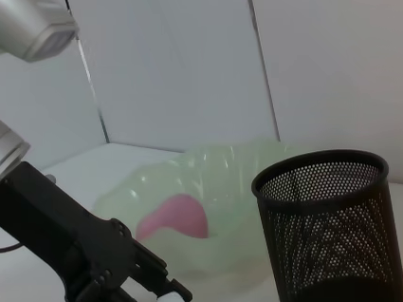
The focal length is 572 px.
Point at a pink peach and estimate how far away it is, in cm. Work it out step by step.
Pixel: (173, 215)
Edge pixels: (143, 218), (205, 215)
Size in pixels = sqrt((205 - 143)^2 + (218 - 215)^2) = 62 px
Real size: about 5.5 cm
Depth = focal length * real size / size in pixels = 572 * 5.5 / 62 = 50.7 cm
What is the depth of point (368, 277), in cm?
32.8
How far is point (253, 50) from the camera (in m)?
0.659
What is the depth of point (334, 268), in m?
0.324
